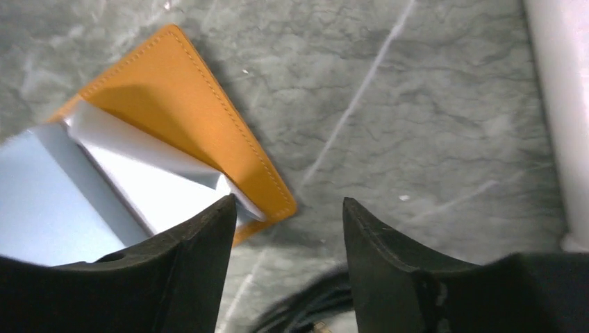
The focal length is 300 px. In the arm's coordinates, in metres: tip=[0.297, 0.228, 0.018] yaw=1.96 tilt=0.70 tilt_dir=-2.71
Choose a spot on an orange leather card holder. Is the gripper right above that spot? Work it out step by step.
Orange leather card holder: pixel (158, 90)
Where the gripper would land: (289, 199)
Error right in the image ~ -0.061 m
Error up in the image ~ 0.054 m
Image right, in the arm's axes = (cos(yaw), sin(yaw)) = (cos(1.96), sin(1.96)) = (-0.379, 0.925)
Image up, in the arm's axes = (-sin(yaw), cos(yaw)) = (-0.925, -0.379)
Move = error right * image right + error up * image up = -0.061 * (-0.379, 0.925) + 0.054 * (-0.925, -0.379) = (-0.027, -0.077) m
New position = tip + move = (0.297, 0.228) + (-0.027, -0.077) = (0.270, 0.151) m
Distance to move = sqrt((-0.027)**2 + (-0.077)**2) = 0.082 m
Lined up (within 0.02 m)? 0.082 >= 0.02, so no
